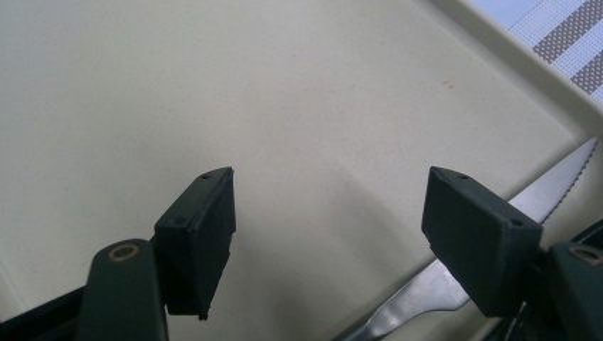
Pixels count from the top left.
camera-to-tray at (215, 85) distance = 166 mm.
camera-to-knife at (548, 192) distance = 135 mm.
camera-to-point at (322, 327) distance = 139 mm.
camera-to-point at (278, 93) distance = 162 mm.
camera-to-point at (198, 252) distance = 69 mm.
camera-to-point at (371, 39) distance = 162 mm.
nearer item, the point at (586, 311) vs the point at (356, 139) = The point at (586, 311).
